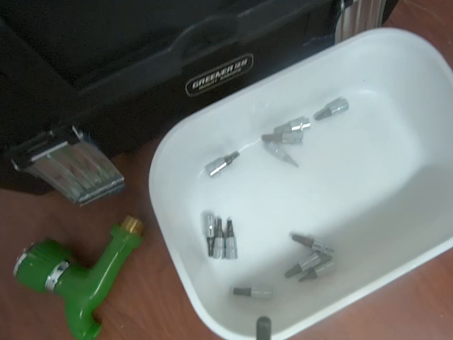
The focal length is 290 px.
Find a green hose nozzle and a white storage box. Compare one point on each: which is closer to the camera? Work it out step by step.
Green hose nozzle: at (47, 270), depth ~ 24.0 cm
White storage box: at (394, 188), depth ~ 27.3 cm
Depths: 24.0 < 27.3
Closer to the camera: green hose nozzle
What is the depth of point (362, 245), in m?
0.265
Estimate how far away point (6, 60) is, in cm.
13.9
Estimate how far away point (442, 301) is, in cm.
26.3
